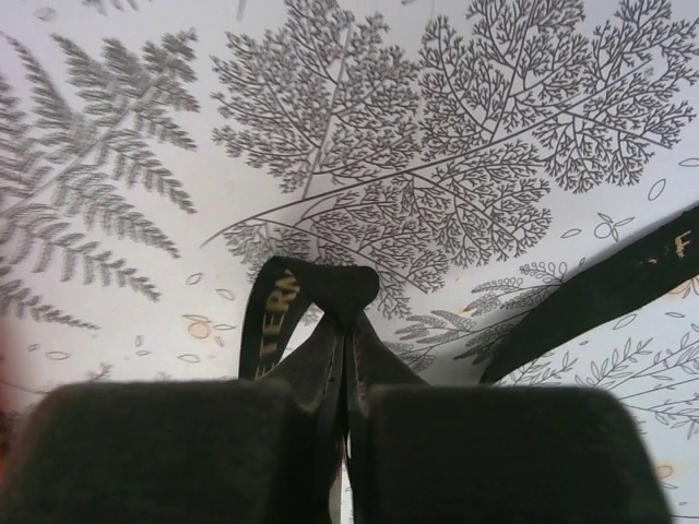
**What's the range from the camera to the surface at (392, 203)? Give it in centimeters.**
The surface at (392, 203) sits about 14.2 centimeters away.

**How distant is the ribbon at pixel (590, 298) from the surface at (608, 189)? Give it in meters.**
approx 0.040 meters

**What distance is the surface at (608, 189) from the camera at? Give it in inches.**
Approximately 5.5 inches.

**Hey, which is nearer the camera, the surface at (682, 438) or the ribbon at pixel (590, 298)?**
Pretty sure it's the ribbon at pixel (590, 298).

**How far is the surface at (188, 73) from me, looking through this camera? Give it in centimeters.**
12.6 centimeters or so.

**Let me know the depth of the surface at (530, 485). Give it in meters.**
I'd say 0.030 meters.

